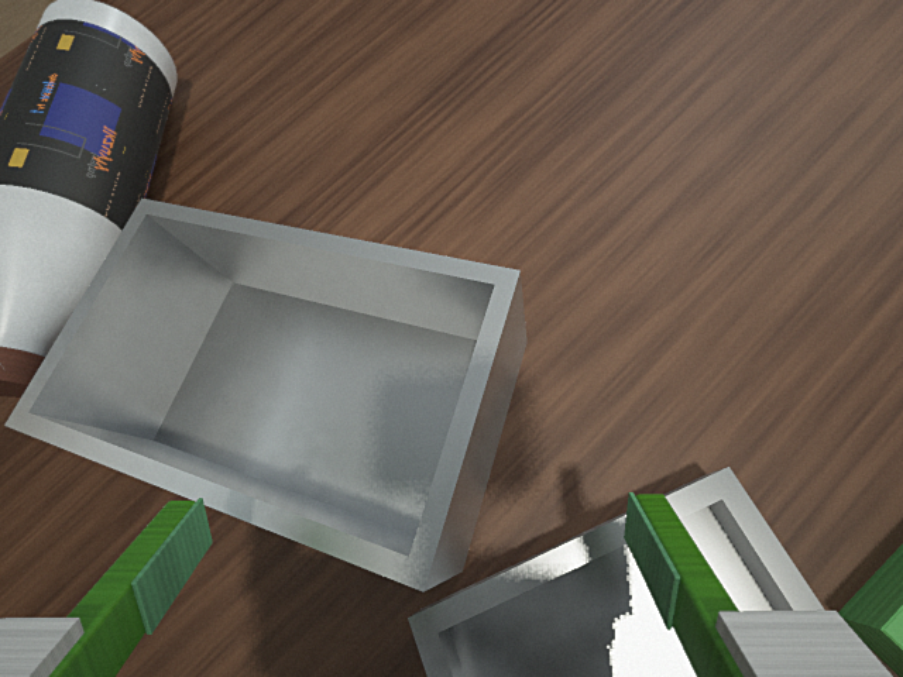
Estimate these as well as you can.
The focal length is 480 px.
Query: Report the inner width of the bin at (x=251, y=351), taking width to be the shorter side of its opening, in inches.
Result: Around 3.0 inches.
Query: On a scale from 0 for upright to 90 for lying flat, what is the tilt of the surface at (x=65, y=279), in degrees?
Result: Around 12 deg.
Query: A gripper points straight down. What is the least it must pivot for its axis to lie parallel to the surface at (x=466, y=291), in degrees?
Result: Around 0 deg.
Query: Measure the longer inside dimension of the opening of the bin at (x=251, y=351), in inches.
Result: Around 5.1 inches.
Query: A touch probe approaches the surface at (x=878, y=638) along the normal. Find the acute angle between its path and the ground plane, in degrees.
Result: Around 1 deg.
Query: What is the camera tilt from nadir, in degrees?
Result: Around 24 deg.
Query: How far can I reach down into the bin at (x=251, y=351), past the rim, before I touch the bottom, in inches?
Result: Around 2.1 inches.
